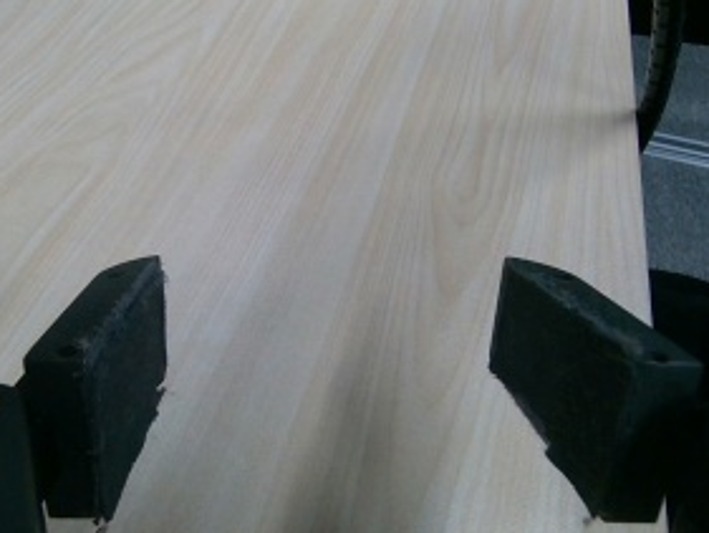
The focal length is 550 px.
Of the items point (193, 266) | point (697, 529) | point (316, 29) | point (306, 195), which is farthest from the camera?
point (316, 29)

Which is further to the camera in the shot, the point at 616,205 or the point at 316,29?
the point at 316,29

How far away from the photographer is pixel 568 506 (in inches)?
6.48

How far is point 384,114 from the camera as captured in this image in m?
0.271

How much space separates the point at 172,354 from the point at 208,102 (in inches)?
5.60

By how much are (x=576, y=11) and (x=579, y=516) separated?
30.2cm

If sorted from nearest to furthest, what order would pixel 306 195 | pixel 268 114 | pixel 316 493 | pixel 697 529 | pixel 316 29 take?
pixel 697 529 < pixel 316 493 < pixel 306 195 < pixel 268 114 < pixel 316 29

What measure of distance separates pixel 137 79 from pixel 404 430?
0.221 metres

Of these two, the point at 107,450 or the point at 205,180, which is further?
the point at 205,180

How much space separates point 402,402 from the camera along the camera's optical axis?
0.585 feet

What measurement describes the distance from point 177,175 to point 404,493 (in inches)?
6.17

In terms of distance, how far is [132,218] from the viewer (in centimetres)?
21.4

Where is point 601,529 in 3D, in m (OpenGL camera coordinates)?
(0.068, -0.073, -0.161)

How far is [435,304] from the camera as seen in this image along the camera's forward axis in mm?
204

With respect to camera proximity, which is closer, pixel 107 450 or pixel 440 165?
pixel 107 450

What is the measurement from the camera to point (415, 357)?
18.9cm

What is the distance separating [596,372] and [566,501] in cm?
10.3

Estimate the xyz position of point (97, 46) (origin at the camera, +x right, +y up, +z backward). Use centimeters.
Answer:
(-14.4, 12.4, -28.9)

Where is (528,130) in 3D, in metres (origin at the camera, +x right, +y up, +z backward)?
(0.082, 0.065, -0.273)

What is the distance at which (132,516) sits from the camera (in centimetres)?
14.8

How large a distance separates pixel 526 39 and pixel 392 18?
0.077 m

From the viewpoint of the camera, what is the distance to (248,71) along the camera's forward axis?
0.936ft

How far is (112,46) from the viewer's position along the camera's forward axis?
0.953ft
